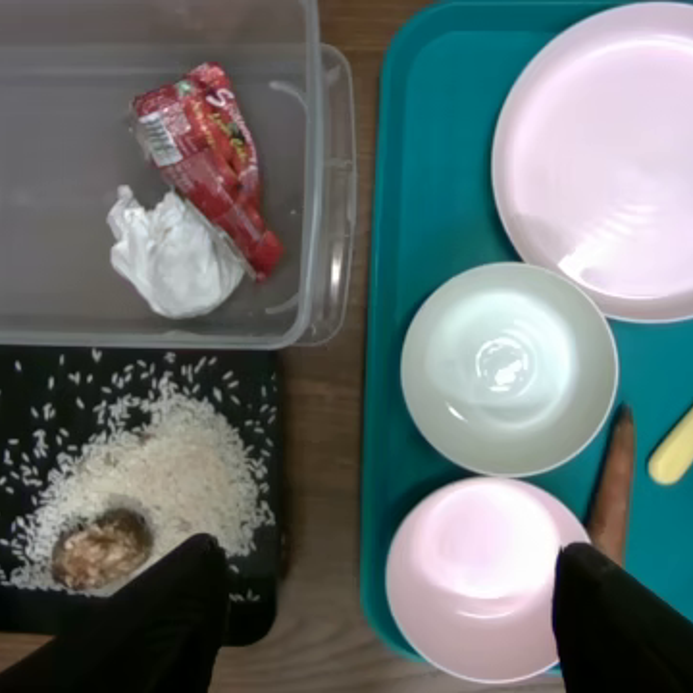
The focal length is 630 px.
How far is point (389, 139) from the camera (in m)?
0.387
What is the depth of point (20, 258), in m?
0.416
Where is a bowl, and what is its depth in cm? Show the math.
Location: (509, 364)
Opposite edges: (401, 370), (616, 370)
Size in the image = 616 - 401 = 215 px
True size ≈ 11.9 cm
Distance from the camera = focal length · true size / size in the image = 630 · 11.9 / 215 = 34.9 cm
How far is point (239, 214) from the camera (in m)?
0.367
